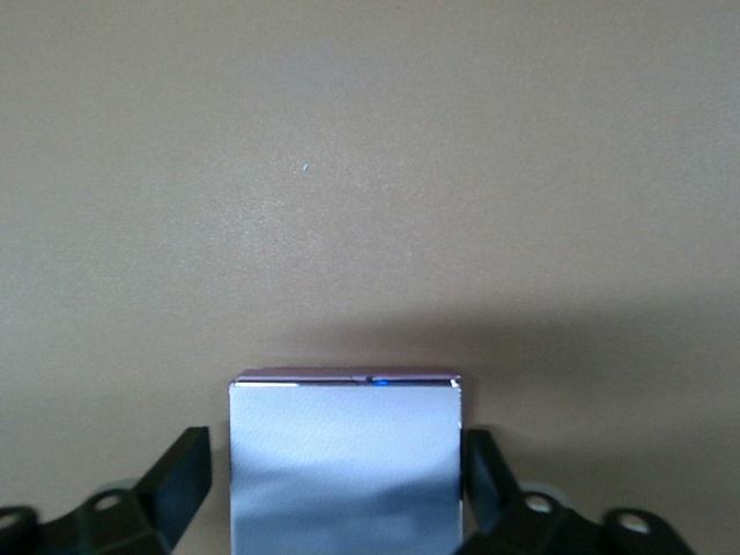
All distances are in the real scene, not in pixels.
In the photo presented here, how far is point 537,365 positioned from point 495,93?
0.305 ft

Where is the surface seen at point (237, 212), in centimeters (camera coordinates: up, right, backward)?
(2.4, -4.9, -16.0)

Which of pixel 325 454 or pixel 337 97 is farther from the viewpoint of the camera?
pixel 337 97

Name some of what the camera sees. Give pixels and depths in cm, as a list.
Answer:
- phone (343, 461): 13.5 cm

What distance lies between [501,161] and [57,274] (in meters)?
0.168

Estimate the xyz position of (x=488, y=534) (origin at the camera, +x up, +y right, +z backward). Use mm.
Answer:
(-52, 24, -91)

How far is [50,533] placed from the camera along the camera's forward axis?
0.103 metres

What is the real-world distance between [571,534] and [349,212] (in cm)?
11.2

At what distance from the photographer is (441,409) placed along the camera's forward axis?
0.133 m

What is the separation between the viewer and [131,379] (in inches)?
6.45

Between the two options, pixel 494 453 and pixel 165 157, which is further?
pixel 165 157

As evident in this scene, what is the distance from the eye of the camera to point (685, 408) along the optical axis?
144 millimetres

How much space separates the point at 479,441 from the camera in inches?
5.37

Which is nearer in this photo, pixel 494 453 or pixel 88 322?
pixel 494 453

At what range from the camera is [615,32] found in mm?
147

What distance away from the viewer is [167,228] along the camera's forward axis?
6.42 inches

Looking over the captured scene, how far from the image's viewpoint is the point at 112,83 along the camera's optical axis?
166 mm

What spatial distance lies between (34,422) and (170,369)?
0.059m
